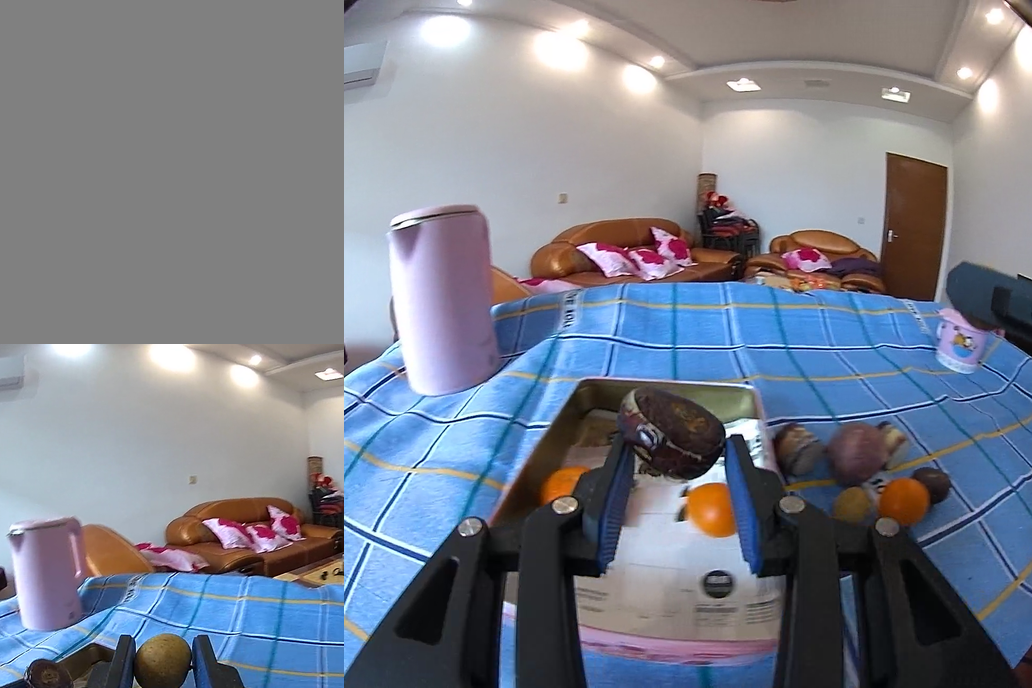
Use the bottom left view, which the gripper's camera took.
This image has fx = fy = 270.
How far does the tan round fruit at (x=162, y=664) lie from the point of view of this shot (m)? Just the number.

0.095

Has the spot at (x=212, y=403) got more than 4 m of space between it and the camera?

No.

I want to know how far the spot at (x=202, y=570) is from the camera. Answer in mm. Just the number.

2013

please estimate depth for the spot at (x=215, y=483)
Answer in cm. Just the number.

316.2

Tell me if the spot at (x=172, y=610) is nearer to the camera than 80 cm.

Yes.

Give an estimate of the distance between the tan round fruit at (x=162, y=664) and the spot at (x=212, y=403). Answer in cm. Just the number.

340.4

